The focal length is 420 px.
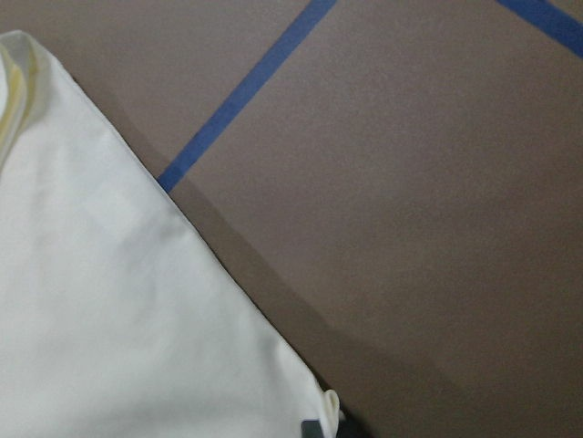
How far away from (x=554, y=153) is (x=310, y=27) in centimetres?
11.4

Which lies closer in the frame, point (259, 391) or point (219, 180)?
point (259, 391)

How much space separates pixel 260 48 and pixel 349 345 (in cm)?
13.9

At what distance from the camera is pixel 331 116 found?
0.601ft

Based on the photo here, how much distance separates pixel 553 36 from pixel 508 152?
0.05 metres

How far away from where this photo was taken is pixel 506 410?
0.487ft

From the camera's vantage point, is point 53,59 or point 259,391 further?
point 53,59

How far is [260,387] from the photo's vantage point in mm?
175

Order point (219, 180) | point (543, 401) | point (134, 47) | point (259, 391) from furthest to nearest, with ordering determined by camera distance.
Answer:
point (134, 47)
point (219, 180)
point (259, 391)
point (543, 401)

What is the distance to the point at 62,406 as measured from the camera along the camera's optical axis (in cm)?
20.8

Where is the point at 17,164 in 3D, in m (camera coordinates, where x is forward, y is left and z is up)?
(0.244, 0.160, 0.031)

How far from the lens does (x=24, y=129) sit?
0.24m

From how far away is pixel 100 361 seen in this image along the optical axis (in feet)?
0.67

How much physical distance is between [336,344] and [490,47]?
132 mm

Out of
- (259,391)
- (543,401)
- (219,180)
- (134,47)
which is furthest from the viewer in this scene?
(134,47)

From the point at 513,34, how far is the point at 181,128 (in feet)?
0.49

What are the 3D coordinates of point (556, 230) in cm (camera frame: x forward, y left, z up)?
(15.0, -9.4, -0.5)

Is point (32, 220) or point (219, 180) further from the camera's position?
point (32, 220)

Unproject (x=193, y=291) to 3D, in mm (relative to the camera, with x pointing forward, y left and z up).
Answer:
(192, 45, -34)

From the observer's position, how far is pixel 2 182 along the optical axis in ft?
0.81

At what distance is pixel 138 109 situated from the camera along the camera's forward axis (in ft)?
0.72

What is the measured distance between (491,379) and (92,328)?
0.18 metres

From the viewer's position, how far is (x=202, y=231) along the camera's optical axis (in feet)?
0.65
